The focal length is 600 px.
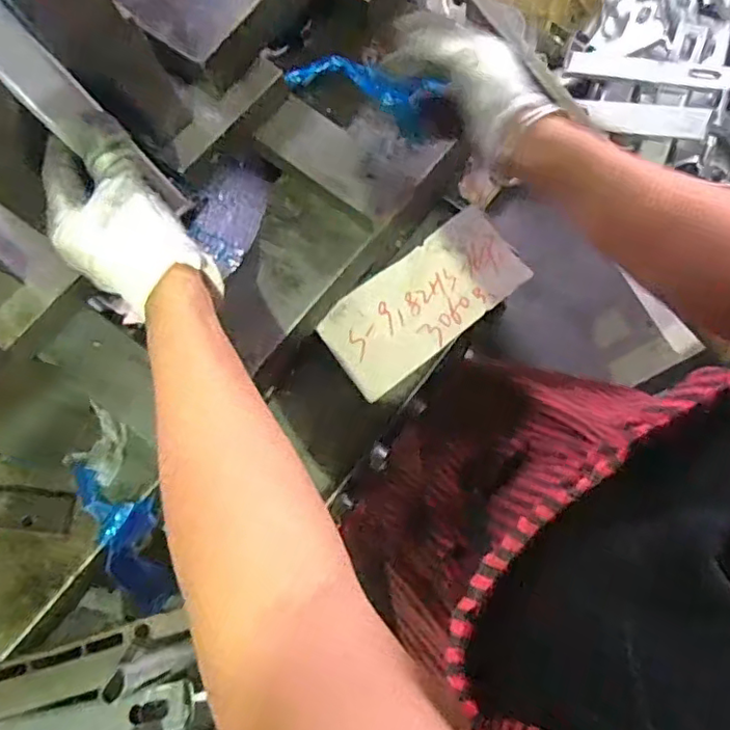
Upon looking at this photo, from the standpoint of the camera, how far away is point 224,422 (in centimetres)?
32.6

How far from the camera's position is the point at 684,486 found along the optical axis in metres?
0.21

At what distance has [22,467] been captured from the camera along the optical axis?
1.535 ft

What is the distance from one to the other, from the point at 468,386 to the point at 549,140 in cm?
35.8

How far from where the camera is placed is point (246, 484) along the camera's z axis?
30.7cm

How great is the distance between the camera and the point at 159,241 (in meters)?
0.36

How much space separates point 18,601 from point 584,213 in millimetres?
468

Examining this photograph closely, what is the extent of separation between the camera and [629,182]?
1.189 feet

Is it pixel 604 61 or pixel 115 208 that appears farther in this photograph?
pixel 604 61

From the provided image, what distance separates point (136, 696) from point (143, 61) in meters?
0.42

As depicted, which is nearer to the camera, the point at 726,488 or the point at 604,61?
the point at 726,488

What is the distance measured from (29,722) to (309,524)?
0.998 ft

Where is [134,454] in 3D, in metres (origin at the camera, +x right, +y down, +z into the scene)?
(-0.165, 0.063, 0.455)

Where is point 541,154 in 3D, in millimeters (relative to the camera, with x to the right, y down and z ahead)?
(116, -138, 376)

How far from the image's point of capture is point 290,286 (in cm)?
48.4

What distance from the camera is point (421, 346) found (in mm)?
565

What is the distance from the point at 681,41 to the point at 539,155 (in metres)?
0.36

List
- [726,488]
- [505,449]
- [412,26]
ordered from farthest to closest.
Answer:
[505,449], [412,26], [726,488]

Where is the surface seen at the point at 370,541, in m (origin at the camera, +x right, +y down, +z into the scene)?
(0.008, 0.191, 0.667)

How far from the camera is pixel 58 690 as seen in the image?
45.0 cm

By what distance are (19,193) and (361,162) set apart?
0.793ft

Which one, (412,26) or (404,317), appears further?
(404,317)

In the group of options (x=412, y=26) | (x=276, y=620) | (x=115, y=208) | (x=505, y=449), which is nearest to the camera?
(x=276, y=620)
